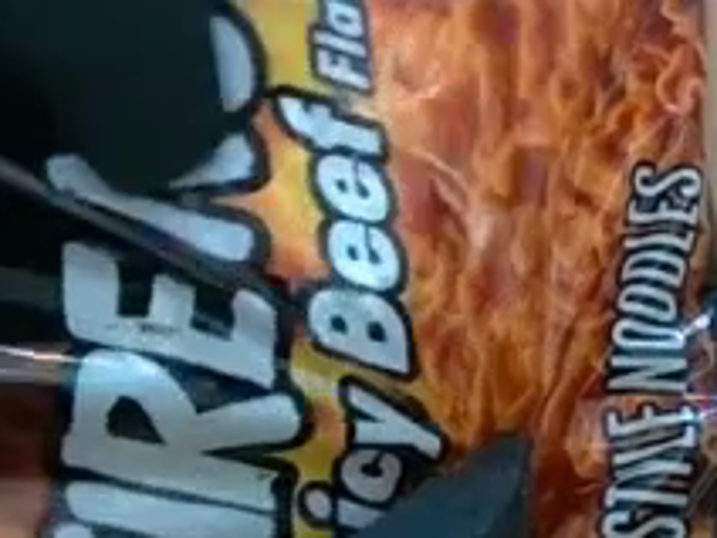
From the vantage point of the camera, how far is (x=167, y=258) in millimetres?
95

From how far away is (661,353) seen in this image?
0.109 m

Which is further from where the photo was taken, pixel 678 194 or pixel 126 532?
pixel 678 194

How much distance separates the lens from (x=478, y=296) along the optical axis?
104 millimetres

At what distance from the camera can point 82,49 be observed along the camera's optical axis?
9.3 cm

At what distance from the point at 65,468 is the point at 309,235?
0.027 meters

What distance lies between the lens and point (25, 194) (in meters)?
0.093

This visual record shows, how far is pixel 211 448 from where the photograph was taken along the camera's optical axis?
9.3 centimetres

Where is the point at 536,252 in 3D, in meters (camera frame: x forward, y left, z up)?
(0.108, -0.018, 0.002)

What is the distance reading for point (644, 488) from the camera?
10.4cm

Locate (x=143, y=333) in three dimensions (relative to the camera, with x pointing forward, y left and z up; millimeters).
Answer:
(93, 17, -5)

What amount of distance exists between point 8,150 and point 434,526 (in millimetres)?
46

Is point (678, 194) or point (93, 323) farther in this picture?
point (678, 194)

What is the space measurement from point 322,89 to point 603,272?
0.113 feet

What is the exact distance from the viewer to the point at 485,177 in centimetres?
10.7

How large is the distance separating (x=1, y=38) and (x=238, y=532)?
0.142 ft

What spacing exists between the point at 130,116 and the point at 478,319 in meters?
0.035

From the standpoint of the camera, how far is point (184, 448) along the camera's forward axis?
3.65 inches

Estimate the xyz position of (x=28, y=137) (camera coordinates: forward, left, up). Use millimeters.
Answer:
(95, 26, 11)

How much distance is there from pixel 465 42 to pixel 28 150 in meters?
0.040
